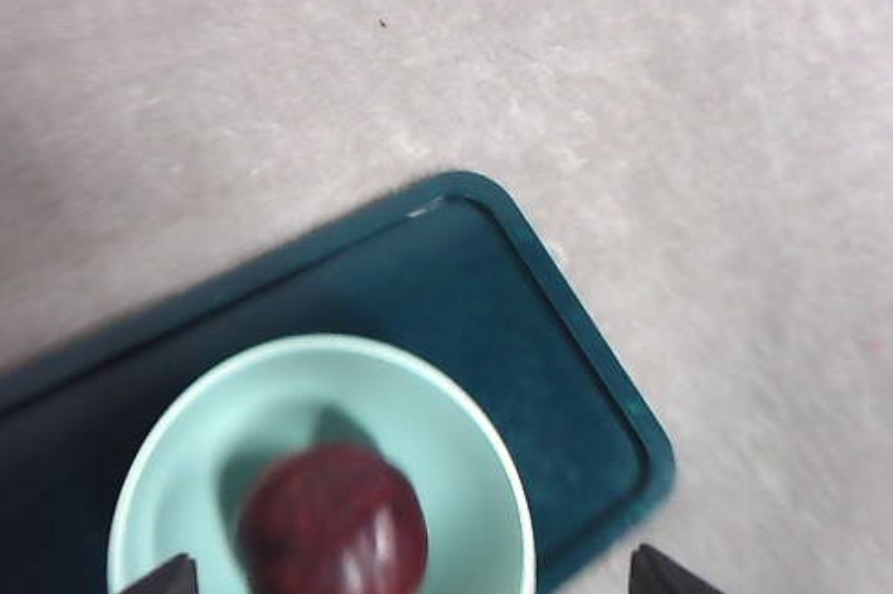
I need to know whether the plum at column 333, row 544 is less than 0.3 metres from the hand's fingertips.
Yes.
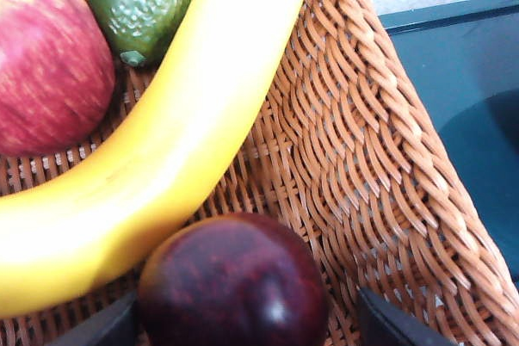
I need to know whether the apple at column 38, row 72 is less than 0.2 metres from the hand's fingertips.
Yes.
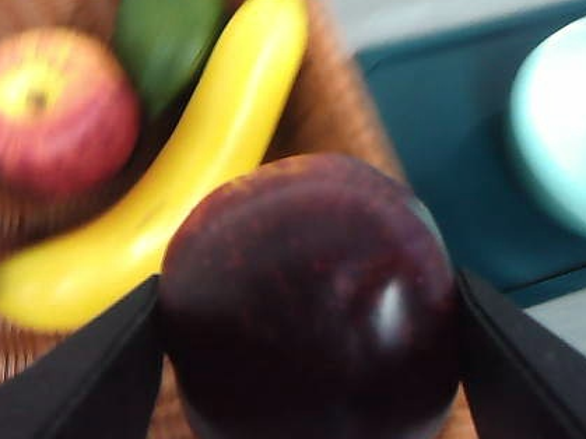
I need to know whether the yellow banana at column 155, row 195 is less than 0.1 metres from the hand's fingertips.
No.
